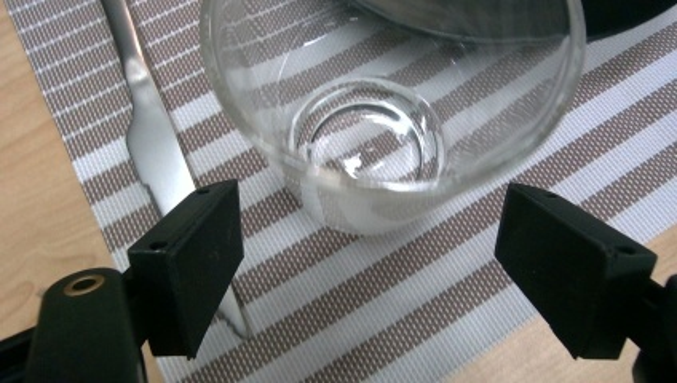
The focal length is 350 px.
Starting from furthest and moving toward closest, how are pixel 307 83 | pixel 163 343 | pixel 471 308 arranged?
1. pixel 307 83
2. pixel 471 308
3. pixel 163 343

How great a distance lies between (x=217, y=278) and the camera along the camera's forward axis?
8.1 centimetres

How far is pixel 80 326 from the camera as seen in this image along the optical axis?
54mm

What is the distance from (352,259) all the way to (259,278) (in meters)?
0.037

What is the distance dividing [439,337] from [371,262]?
37mm

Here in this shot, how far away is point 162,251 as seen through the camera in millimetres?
64

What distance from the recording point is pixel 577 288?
70mm

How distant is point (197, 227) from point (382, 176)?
0.285 feet

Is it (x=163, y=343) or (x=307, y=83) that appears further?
(x=307, y=83)

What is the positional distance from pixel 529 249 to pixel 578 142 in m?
0.092

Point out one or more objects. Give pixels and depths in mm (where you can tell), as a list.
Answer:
- striped placemat (447, 272): 135 mm
- knife (152, 152): 145 mm
- clear empty glass (376, 152)

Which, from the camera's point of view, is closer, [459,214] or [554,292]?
[554,292]

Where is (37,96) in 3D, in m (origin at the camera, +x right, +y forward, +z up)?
(-0.136, 0.156, 0.043)

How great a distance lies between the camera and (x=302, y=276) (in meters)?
0.135

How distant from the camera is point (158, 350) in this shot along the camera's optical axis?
0.070 meters

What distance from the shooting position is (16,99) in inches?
6.13

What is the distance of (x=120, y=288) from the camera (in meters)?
0.062

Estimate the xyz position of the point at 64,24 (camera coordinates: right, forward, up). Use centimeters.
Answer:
(-13.1, 16.4, 8.0)
